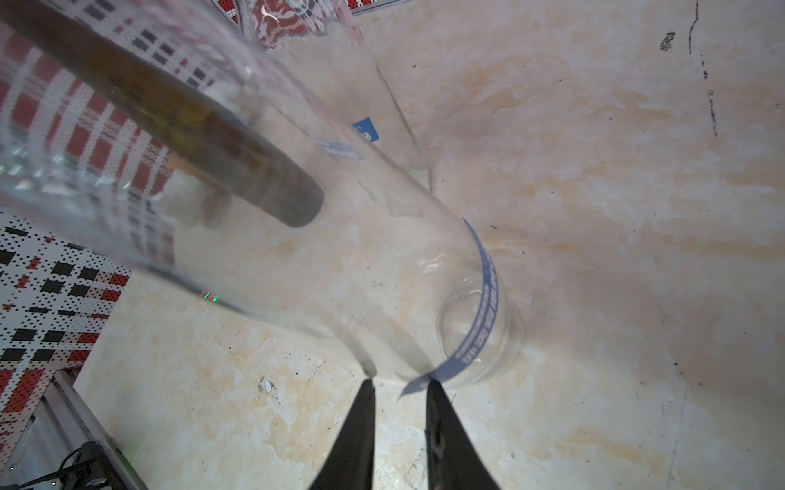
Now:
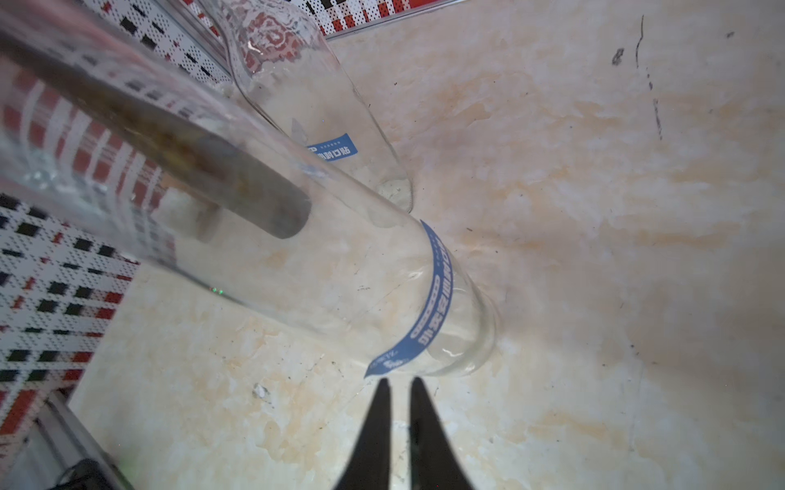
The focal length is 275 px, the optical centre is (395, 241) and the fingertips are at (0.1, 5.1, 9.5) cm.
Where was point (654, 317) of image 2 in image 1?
[702, 334]
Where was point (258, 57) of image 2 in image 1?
[274, 26]
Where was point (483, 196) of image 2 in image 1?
[509, 191]
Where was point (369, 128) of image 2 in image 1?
[390, 111]
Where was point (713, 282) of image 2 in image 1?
[773, 299]
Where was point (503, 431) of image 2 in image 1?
[527, 446]
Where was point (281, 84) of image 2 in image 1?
[298, 60]
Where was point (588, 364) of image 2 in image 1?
[624, 380]
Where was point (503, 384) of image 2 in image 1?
[527, 395]
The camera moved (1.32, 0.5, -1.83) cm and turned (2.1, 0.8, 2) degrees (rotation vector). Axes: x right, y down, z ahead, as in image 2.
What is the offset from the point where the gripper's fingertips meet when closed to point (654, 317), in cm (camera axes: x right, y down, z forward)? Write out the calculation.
Same point in image 1: (702, 334)
Lens distortion: small
With the camera's turn undone = (702, 334) rotated by (-2.1, -0.8, -2) degrees = (700, 333)
Parallax in x = 700 − 654 = 46 px
Pixels from centre = 700 − 395 = 305 px
Depth = (focal length × move right − pixels from centre × move ahead) / parallax = (275 × 1.32 − 305 × (-1.83)) / 46 = (363 − (-558.15)) / 46 = 921.15 / 46 = 20.0 cm
Right of the camera ≈ 18.9 cm
Down from the camera ≈ 5.2 cm
From the fingertips = (right, down, depth) − fingertips = (18.9, 5.2, 20.0) − (0.1, 5.1, 9.5) = (18.8, 0.1, 10.5) cm
Between the fingers? no
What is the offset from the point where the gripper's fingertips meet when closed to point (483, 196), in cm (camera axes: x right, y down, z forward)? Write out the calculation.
Same point in image 1: (509, 191)
Lens distortion: small
With the camera's turn undone = (509, 191) rotated by (-2.1, -0.8, -2) degrees = (502, 198)
Parallax in x = 502 − 483 = 19 px
Pixels from centre = 502 − 395 = 107 px
Depth = (focal length × move right − pixels from centre × move ahead) / parallax = (275 × 1.32 − 107 × (-1.83)) / 19 = (363 − (-195.81)) / 19 = 558.81 / 19 = 29.4 cm
Right of the camera ≈ 9.4 cm
Down from the camera ≈ -4.5 cm
From the fingertips = (right, down, depth) − fingertips = (9.4, -4.5, 29.4) − (0.1, 5.1, 9.5) = (9.3, -9.6, 19.9) cm
Between the fingers? no
